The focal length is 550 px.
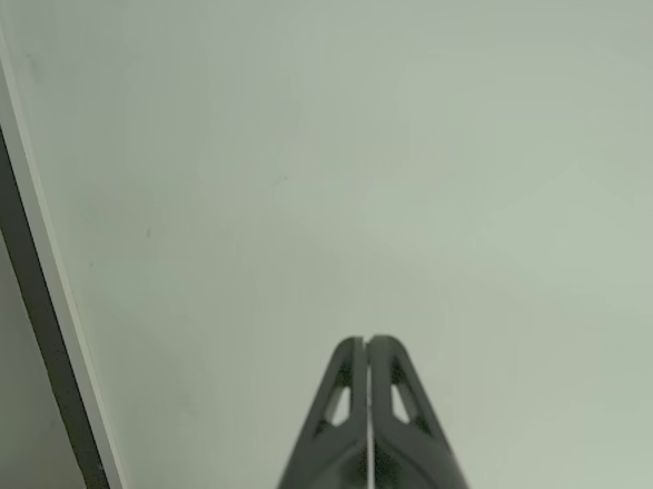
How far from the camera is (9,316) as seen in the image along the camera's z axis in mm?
740

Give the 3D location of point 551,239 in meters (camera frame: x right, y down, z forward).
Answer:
(0.282, -0.006, 0.669)

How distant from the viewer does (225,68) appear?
0.631 meters

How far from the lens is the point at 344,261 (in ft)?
2.317

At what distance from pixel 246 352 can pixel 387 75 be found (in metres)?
0.417

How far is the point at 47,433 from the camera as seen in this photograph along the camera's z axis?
802mm

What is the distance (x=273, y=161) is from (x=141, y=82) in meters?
0.169

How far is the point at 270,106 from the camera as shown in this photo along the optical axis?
25.28 inches

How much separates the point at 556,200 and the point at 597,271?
0.115 meters

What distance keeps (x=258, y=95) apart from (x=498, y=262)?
14.03 inches

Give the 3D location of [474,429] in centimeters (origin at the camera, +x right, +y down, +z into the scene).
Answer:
(22.7, 28.3, 78.9)

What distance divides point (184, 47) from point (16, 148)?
242 mm

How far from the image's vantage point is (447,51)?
0.603 m

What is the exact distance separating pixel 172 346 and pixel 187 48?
39.7 centimetres

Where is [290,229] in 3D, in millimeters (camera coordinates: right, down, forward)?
(-44, -17, 696)

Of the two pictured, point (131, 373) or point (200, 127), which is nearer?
point (200, 127)

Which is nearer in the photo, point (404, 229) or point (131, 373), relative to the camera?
point (404, 229)

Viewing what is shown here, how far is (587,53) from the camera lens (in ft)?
1.937

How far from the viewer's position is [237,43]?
0.620 metres

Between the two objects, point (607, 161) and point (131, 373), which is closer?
point (607, 161)

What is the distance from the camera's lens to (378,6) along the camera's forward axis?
59.4 cm
